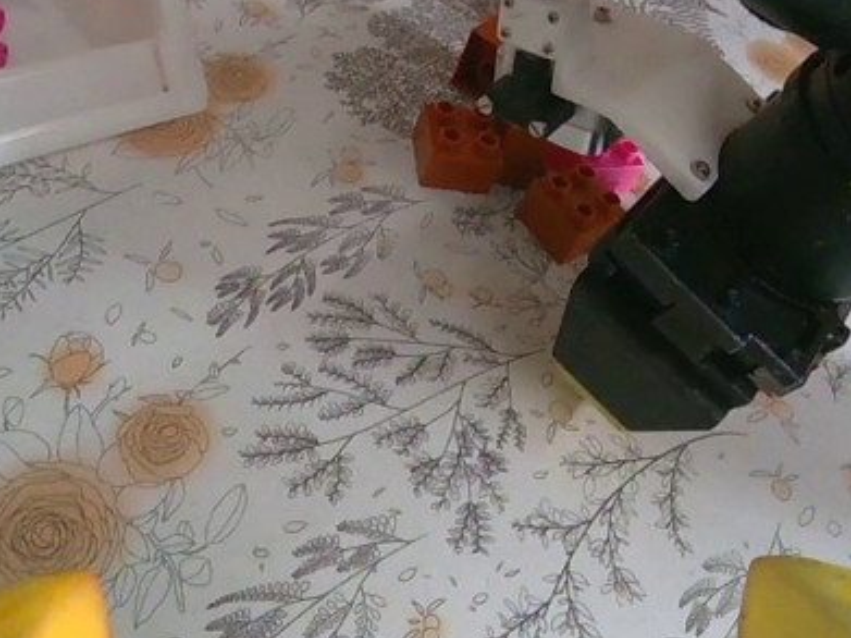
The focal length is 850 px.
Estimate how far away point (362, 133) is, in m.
0.367
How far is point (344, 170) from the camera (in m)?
0.351
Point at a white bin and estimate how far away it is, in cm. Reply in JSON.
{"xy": [103, 51], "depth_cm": 28.8}
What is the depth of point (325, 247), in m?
0.324
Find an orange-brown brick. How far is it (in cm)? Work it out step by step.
Location: (566, 207)
Opposite edges: (537, 239), (599, 181)
Size in pixels = √((599 − 537)² + (239 − 181)²) = 85 px
Physical size ≈ 3.5 cm
Distance from the camera = focal length × physical size ÷ size in pixels = 850 × 3.5 ÷ 85 = 35.0 cm
